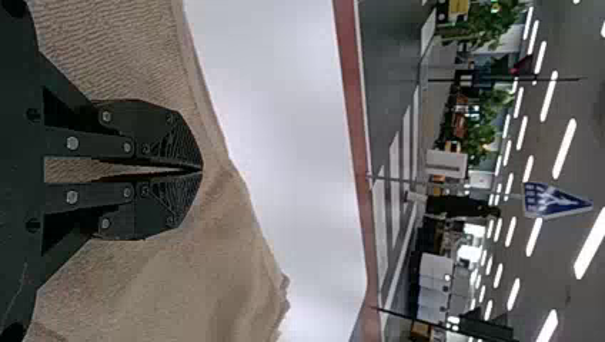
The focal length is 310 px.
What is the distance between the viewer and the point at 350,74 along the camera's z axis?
9.238ft

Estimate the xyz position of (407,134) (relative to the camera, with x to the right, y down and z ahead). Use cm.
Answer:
(193.7, -65.0, 571.2)

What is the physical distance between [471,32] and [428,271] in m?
6.092

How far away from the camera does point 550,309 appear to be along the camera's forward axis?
527.6 cm

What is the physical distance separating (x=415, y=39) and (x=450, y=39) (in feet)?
9.052

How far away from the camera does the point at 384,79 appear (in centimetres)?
394.5

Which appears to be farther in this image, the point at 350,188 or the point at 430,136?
the point at 430,136

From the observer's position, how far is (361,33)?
2.977 meters

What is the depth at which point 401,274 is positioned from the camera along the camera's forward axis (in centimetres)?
735.8

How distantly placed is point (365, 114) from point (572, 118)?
4.650 meters

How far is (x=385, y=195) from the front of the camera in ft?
15.662

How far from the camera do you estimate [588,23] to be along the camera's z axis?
5491 mm

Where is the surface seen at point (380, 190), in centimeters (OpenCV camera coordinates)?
(110.4, 29.2, 440.2)

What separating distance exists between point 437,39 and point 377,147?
5203mm

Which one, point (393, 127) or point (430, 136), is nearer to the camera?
point (393, 127)

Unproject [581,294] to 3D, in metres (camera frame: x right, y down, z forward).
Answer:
(3.886, 1.740, 4.272)

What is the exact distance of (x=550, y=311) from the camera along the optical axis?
17.276ft

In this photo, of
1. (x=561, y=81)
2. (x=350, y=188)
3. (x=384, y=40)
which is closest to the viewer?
(x=350, y=188)

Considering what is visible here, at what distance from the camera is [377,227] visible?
448.3 cm

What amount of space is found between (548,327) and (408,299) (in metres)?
3.782

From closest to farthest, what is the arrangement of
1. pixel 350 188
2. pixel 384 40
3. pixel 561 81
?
1. pixel 350 188
2. pixel 384 40
3. pixel 561 81

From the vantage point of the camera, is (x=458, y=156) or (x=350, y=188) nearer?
(x=350, y=188)

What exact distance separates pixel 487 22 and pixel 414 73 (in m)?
3.435
